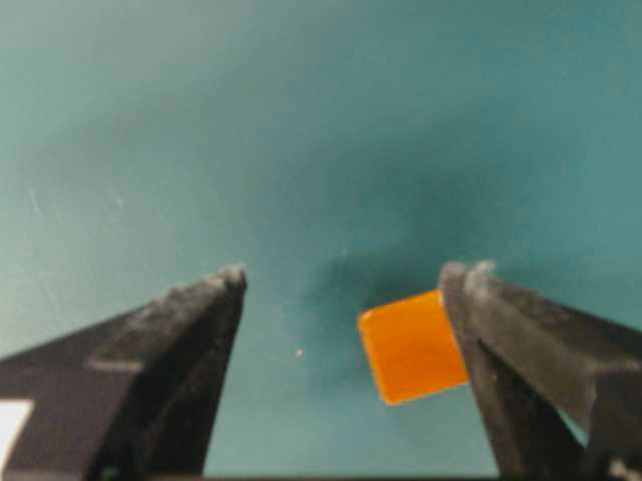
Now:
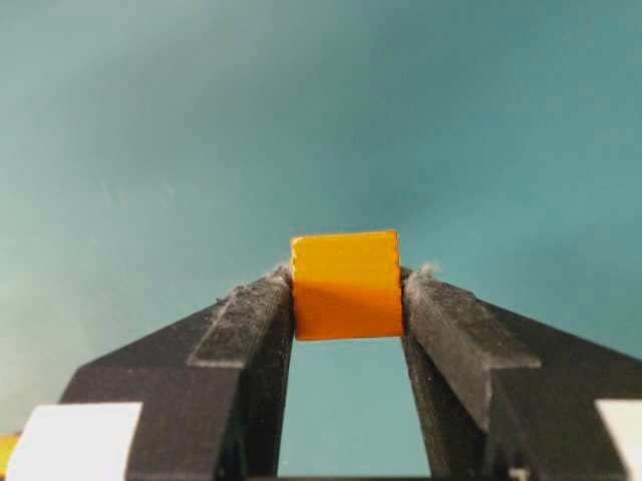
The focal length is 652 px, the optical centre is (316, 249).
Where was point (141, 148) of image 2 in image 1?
[78, 139]
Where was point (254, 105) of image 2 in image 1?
[233, 80]
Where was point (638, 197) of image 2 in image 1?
out of view
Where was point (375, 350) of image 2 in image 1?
[399, 420]
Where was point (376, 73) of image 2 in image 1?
[403, 35]
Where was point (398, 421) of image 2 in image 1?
out of view
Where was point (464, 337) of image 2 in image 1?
on the gripper
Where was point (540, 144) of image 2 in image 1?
[630, 136]
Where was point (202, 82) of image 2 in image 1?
[161, 47]
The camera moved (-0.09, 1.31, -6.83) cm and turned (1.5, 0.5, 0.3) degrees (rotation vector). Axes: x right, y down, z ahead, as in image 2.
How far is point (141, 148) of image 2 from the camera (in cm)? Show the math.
In image 1: (78, 139)
Lens distortion: small
With the camera's turn undone = (78, 139) rotated by (-1.5, -0.5, -0.3) degrees = (72, 157)
Shift in x = 72 − 141 = -69 px
Pixels from centre = 72 − 316 = -244 px
Depth = (focal length × move right − pixels from centre × move ahead) / shift = (652 × (-0.09) − (-244) × (-6.83)) / (-69) = (-58.68 − 1666.52) / (-69) = -1725.2 / (-69) = 25.0 cm
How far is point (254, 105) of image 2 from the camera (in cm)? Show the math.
In image 1: (233, 80)
Lens distortion: small
With the camera's turn undone = (233, 80) rotated by (-1.5, -0.5, -0.3) degrees = (227, 98)
Shift in x = 227 − 254 = -27 px
Pixels from centre = 227 − 316 = -89 px
Depth = (focal length × move right − pixels from centre × move ahead) / shift = (652 × (-0.09) − (-89) × (-6.83)) / (-27) = (-58.68 − 607.87) / (-27) = -666.55 / (-27) = 24.7 cm
